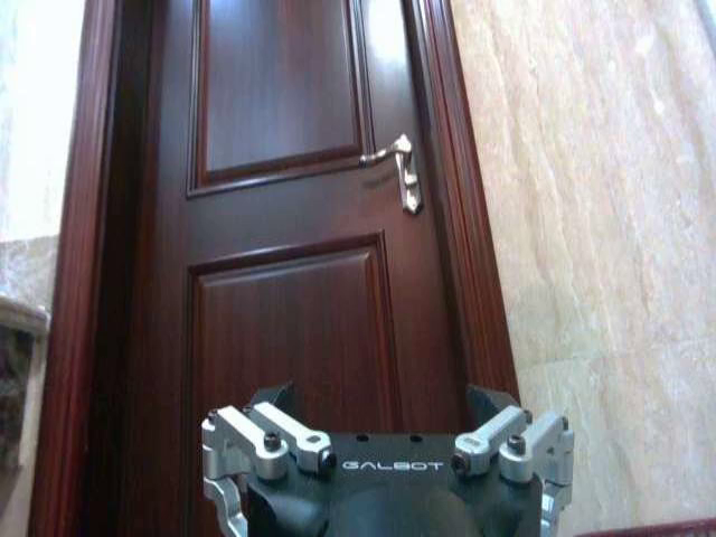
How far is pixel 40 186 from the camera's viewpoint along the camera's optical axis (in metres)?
0.74

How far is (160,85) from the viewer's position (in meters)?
0.91

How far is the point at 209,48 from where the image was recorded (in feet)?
3.05

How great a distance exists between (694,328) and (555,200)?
266 mm

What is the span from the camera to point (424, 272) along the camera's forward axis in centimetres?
75.1

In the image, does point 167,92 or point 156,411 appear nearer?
point 156,411

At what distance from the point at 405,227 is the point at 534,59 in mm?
368

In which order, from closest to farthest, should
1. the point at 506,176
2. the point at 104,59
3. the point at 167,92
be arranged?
the point at 506,176 < the point at 104,59 < the point at 167,92

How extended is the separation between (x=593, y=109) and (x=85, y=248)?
1.00 metres

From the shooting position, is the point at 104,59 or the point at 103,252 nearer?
the point at 103,252

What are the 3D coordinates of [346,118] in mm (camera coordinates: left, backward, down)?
(40, -852, -271)

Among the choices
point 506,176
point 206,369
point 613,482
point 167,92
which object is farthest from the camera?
point 167,92

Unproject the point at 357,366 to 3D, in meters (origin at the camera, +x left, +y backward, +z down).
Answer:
(0.012, -0.719, 0.140)

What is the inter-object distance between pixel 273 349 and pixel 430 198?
40.5cm

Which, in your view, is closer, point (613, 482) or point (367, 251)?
point (613, 482)

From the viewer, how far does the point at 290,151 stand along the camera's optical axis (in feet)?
2.76

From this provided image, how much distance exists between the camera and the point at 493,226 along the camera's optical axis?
66.6cm

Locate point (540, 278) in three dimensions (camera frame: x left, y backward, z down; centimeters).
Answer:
(-31.2, -63.7, 0.8)

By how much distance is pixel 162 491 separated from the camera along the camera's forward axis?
688mm

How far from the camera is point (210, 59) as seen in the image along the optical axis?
0.92m

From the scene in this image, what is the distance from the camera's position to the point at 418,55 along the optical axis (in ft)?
2.60

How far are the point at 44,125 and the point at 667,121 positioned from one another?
1.27m

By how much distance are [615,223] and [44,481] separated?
1.03 meters
